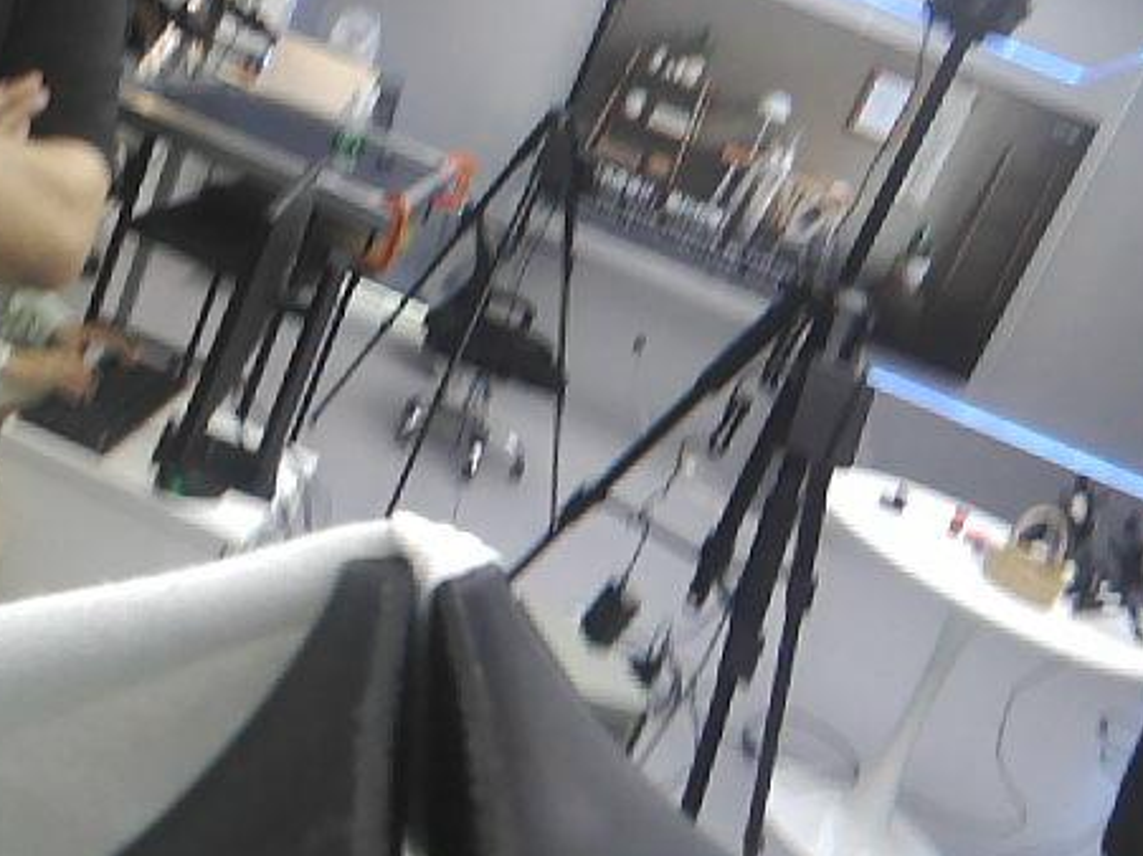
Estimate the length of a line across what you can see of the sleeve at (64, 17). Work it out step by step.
Physical size ≈ 6.5 cm
Endpoints: (25, 14), (123, 23)
Size in the image = sqrt((123 - 25)^2 + (23 - 14)^2) = 98 px
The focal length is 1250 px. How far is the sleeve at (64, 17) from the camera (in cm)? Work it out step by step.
Depth = focal length * physical size / size in the image = 1250 * 6.5 / 98 = 82.9 cm
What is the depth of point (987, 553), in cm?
269.4
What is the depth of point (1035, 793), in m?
3.415
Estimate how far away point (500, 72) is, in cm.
445.1
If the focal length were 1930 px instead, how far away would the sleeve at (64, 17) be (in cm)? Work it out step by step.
Depth = focal length * physical size / size in the image = 1930 * 6.5 / 98 = 128.0 cm
